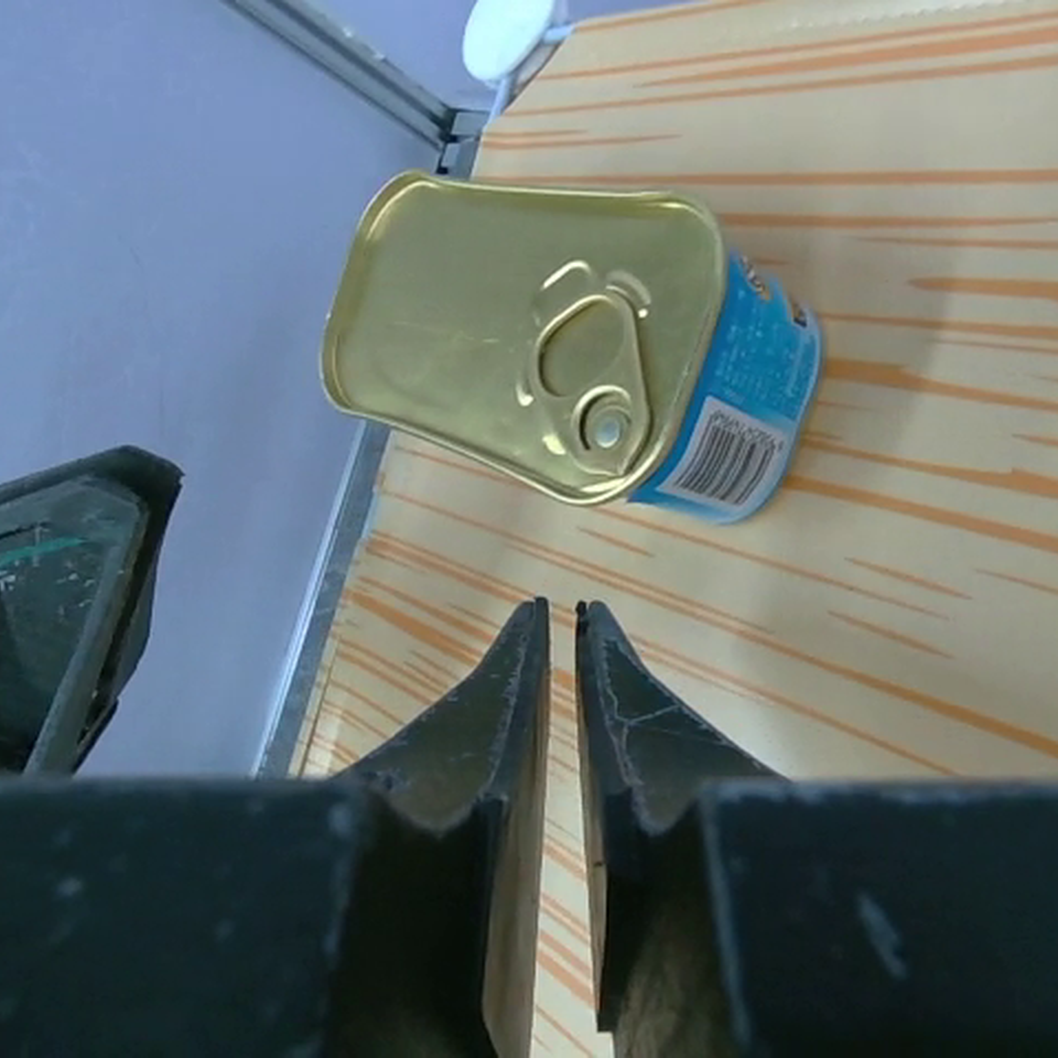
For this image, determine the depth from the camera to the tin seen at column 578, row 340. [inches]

I'd say 6.0 in.

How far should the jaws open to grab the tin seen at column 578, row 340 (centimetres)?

5.3 cm or so.

